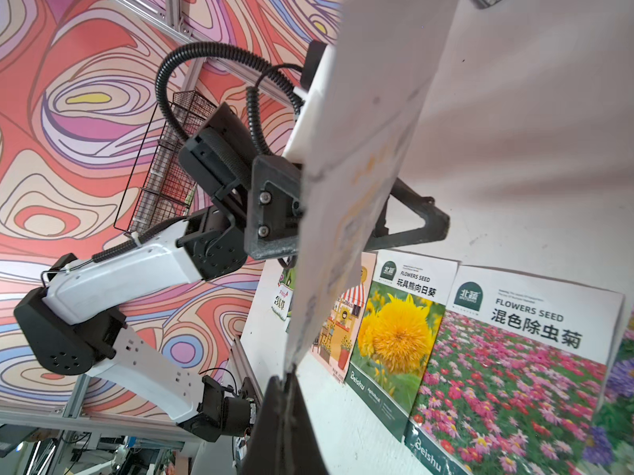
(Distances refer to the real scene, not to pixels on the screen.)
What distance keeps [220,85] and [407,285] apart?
77.2 cm

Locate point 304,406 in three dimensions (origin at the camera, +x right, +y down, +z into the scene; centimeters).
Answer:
(-0.4, 4.5, 7.6)

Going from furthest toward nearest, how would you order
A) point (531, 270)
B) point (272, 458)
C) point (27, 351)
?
point (27, 351), point (531, 270), point (272, 458)

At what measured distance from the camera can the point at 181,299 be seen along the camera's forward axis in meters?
0.760

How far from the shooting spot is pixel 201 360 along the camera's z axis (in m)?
0.796

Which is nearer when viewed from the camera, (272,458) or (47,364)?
(272,458)

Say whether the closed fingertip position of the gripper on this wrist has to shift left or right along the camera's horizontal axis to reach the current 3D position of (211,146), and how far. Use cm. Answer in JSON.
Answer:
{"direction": "left", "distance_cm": 9.1}

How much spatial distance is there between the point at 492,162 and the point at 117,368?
0.533 meters

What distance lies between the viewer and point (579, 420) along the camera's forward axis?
191 mm

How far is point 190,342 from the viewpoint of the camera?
2.552ft

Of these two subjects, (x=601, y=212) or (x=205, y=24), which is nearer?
(x=601, y=212)

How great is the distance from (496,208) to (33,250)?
947mm

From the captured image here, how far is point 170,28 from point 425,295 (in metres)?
0.875

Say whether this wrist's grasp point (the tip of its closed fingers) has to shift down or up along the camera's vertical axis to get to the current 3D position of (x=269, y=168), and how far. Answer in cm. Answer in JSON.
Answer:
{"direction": "up", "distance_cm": 9.6}

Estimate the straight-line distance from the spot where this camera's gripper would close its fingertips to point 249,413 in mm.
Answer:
542

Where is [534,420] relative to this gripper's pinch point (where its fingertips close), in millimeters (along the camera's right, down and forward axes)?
(163, 70, 113)

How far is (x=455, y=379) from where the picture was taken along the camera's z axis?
0.257 m

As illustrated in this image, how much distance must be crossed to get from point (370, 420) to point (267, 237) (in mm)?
252

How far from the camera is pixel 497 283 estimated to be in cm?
25.6

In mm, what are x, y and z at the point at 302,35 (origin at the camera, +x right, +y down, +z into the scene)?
(-38, -453, 638)

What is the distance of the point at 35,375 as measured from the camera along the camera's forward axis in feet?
1.988

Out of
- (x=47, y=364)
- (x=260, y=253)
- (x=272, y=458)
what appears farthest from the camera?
(x=47, y=364)

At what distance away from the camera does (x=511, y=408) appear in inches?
8.65

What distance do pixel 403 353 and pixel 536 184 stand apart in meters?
0.198

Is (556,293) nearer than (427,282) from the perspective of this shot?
Yes

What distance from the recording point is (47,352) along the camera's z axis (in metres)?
0.291

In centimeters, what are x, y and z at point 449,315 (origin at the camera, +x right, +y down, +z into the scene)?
(12.9, 7.2, 28.3)
